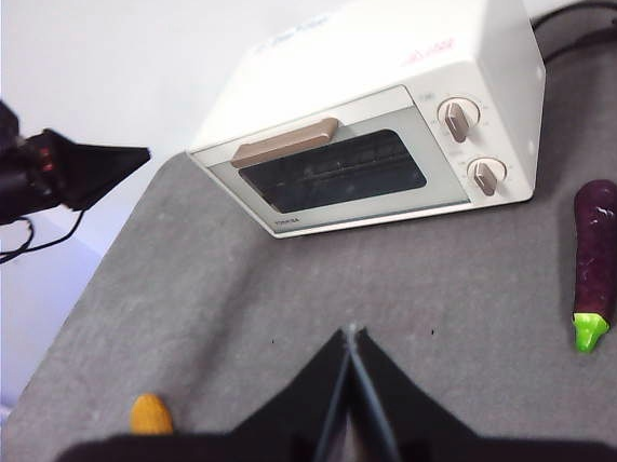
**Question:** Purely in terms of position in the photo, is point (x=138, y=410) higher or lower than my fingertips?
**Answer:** lower

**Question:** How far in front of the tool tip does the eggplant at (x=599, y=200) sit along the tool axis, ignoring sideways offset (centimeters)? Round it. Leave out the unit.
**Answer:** 30

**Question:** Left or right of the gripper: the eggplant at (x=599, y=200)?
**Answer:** right

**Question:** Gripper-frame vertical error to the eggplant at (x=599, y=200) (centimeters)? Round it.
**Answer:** down 5

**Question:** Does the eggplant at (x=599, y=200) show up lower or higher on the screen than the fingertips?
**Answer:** higher

